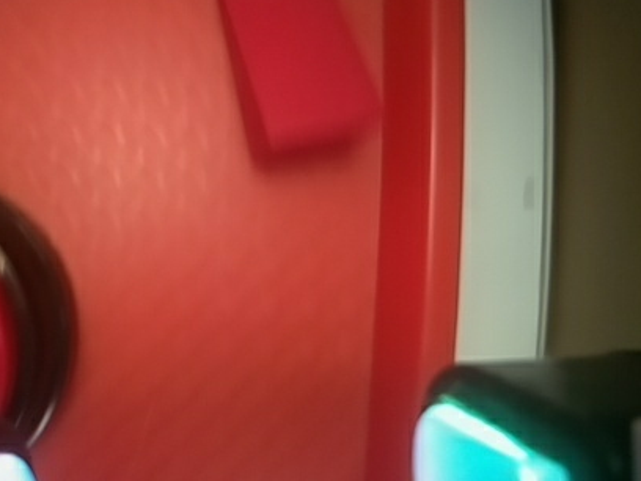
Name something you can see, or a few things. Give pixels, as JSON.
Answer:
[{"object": "wedge", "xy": [294, 46]}]

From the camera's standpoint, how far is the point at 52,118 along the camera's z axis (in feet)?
0.467

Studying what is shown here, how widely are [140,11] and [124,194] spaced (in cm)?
5.5

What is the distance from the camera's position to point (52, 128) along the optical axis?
0.142 m

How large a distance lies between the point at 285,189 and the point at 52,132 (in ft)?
0.234

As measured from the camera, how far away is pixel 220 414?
0.153m

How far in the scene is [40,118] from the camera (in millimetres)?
141

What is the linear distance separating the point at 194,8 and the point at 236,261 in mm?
78

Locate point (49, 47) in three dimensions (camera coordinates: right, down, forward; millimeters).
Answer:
(-79, -58, 143)

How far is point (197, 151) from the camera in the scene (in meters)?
0.153

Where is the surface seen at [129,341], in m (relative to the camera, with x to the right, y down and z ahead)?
(-0.056, 0.030, 0.146)

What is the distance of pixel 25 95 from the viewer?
0.461 ft

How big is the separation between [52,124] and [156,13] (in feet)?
0.150

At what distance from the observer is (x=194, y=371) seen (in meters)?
0.151

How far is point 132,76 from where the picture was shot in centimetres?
14.9
